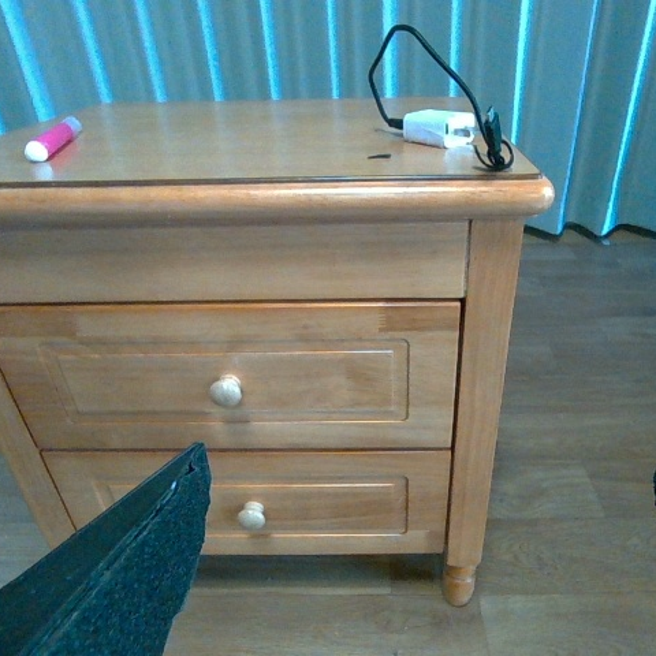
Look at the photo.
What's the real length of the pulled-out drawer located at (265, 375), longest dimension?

37.0 centimeters.

